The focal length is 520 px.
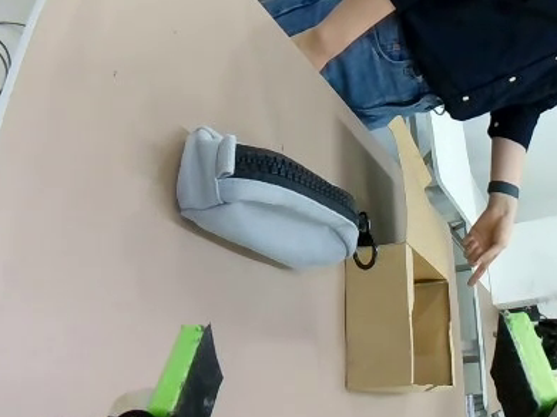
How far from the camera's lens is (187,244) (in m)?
0.411

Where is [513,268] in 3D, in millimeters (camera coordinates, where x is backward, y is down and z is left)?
(-2352, 309, -1150)

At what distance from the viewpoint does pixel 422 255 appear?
70.6cm

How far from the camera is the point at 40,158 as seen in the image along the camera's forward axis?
29.9cm

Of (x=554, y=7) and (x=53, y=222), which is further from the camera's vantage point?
(x=554, y=7)

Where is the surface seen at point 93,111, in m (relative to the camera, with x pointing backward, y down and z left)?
(-0.343, -0.066, 0.131)

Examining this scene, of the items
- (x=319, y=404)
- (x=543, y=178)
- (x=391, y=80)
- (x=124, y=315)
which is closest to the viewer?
(x=124, y=315)

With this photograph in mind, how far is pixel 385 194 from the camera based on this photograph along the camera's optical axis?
86.7 centimetres

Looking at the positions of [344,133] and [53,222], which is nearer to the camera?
[53,222]

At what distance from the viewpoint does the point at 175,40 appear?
437mm

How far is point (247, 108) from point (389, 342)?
0.323m

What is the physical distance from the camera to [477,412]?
190.6cm

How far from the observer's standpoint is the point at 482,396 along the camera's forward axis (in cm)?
193.2

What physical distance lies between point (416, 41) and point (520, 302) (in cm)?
195.7

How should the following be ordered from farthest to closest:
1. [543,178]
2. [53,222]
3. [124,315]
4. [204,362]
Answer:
[543,178] > [124,315] > [53,222] > [204,362]

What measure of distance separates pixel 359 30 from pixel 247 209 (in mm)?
489

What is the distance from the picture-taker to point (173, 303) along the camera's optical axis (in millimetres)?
385

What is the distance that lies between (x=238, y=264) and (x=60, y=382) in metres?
0.215

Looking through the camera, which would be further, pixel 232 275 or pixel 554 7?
pixel 554 7

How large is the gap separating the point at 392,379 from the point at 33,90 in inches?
19.46

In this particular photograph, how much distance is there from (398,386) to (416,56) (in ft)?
1.728

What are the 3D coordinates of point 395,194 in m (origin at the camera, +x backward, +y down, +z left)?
(-0.929, -0.025, -0.214)

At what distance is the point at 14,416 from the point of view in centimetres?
25.0
